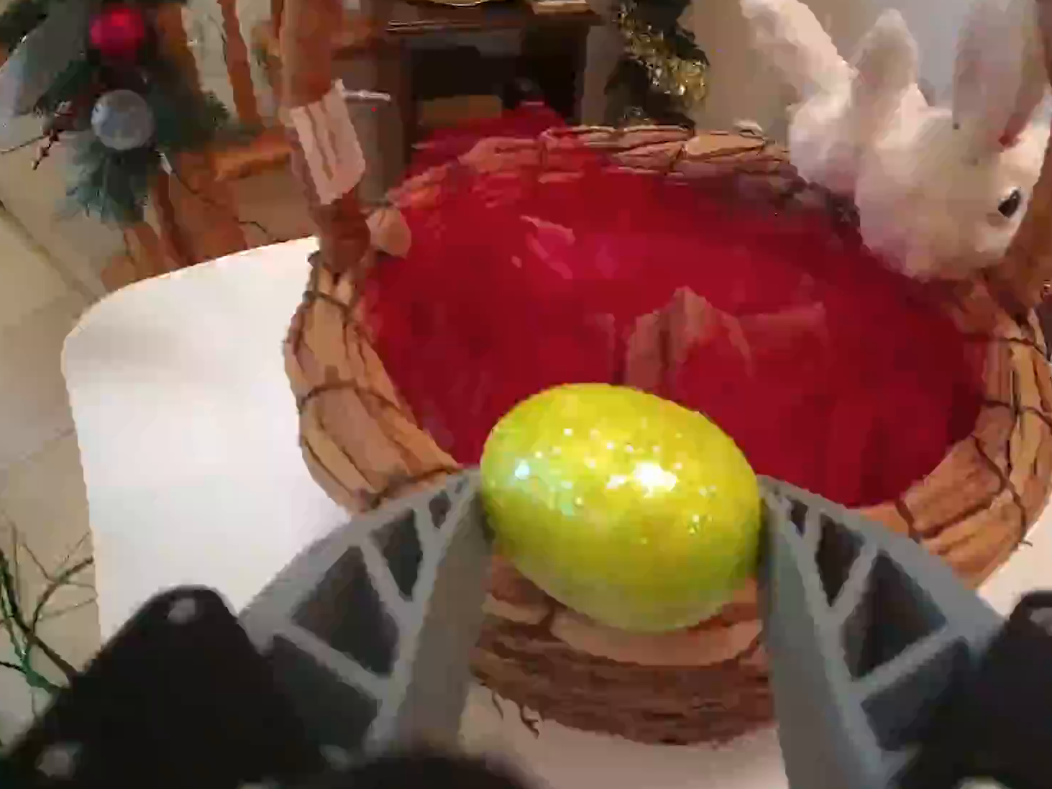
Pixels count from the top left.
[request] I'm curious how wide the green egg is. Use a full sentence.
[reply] The estimated width of the green egg is 1.7 inches.
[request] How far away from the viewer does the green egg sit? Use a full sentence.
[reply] Judging by eye, the green egg is 3.7 inches from the camera.
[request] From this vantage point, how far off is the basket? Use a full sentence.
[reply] Seen from the camera, the basket lies at a depth of 7.3 inches.
